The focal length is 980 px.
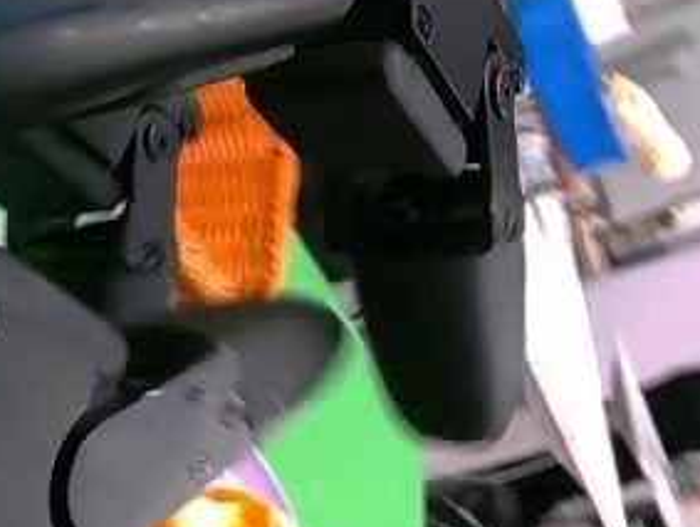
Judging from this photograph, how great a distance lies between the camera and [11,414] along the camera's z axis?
0.105 meters

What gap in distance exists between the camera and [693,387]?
336.2cm

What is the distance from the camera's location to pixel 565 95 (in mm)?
1190

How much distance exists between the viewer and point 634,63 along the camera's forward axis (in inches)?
62.23

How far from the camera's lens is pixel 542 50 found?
1.169 metres

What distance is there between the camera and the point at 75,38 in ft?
0.261

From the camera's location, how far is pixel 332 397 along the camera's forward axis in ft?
2.372

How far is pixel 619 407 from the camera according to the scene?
8.817 ft

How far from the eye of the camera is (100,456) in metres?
0.115
